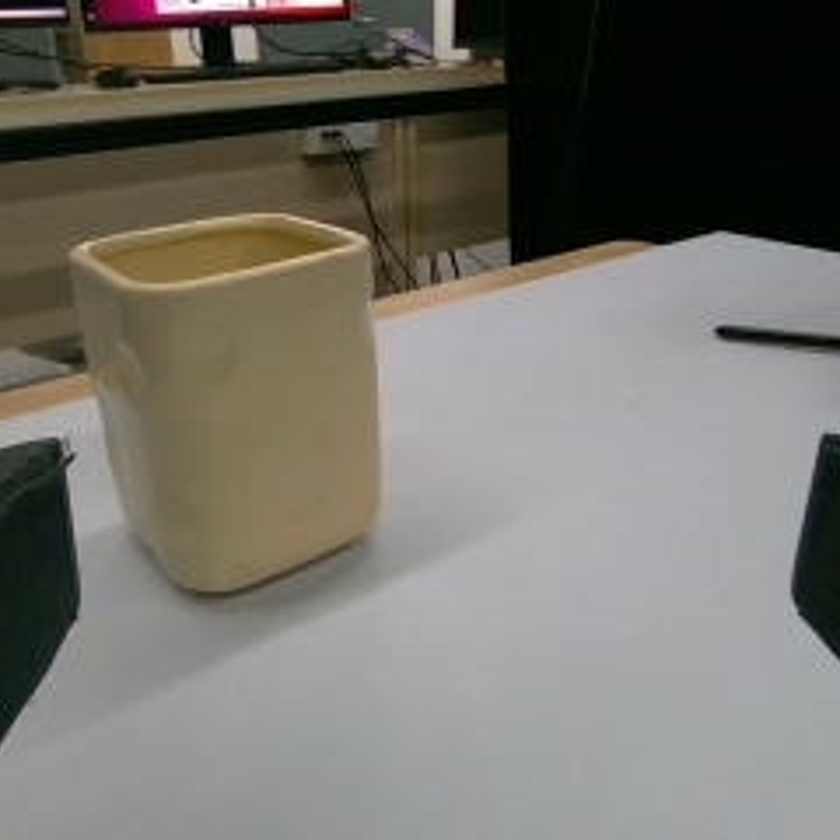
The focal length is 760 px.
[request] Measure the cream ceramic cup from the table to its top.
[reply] 11.0 centimeters.
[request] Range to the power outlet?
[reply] 159.5 centimeters.
